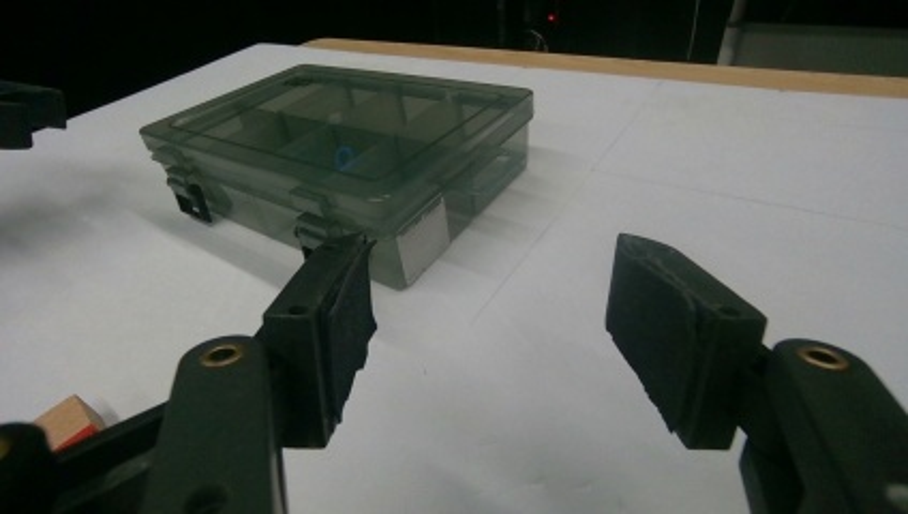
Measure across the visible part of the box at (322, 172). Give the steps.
Real size: about 20.4 cm
Edge pixels: (152, 154), (499, 192)
Apparent size = sqrt((499 - 152)^2 + (192 - 154)^2) = 349 px
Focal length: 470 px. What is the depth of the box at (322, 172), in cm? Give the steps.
Distance from the camera = focal length * real size / apparent size = 470 * 20.4 / 349 = 27.5 cm
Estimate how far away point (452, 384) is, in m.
0.172
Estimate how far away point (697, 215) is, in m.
0.232
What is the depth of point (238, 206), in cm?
25.5
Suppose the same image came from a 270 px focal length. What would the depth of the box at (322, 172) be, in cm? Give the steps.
Distance from the camera = focal length * real size / apparent size = 270 * 20.4 / 349 = 15.8 cm
